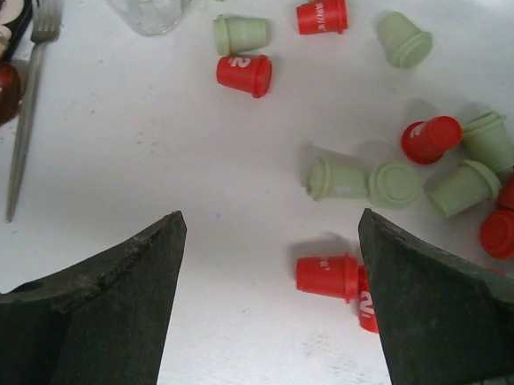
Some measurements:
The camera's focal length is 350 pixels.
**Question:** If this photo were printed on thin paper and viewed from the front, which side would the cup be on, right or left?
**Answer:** Right

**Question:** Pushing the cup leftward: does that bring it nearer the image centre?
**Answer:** Yes

